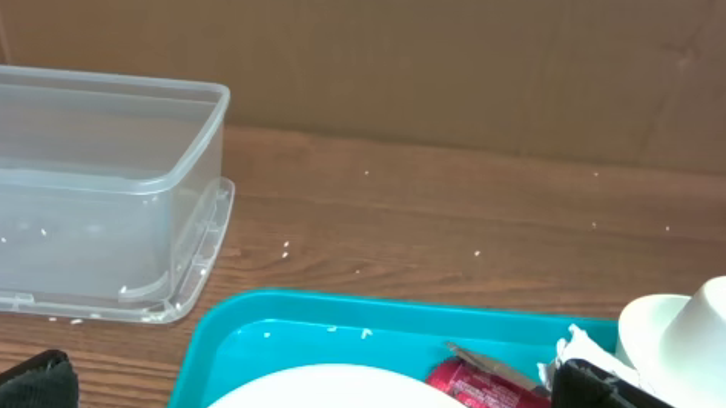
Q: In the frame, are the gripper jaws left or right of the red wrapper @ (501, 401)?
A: left
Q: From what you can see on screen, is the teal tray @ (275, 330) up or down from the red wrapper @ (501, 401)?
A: up
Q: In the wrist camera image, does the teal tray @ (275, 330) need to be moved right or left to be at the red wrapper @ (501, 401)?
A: right
